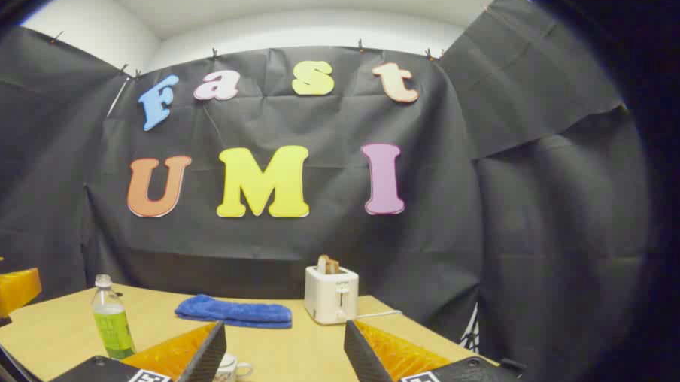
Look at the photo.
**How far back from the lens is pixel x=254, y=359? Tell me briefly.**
Roughly 34.7 centimetres.

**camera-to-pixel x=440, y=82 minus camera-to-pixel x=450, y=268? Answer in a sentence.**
Depth difference is 20.5 centimetres.

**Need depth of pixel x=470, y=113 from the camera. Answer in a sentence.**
It's roughly 89.3 centimetres from the lens.

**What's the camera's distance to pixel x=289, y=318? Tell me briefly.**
Somewhere near 56.0 centimetres.

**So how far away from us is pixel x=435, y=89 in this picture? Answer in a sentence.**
It's 99.8 centimetres away.

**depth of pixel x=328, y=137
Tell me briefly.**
Maybe 94.9 centimetres.

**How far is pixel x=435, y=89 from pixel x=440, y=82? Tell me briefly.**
Around 8.3 centimetres.

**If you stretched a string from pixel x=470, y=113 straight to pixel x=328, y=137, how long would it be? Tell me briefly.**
Somewhere around 64.9 centimetres.

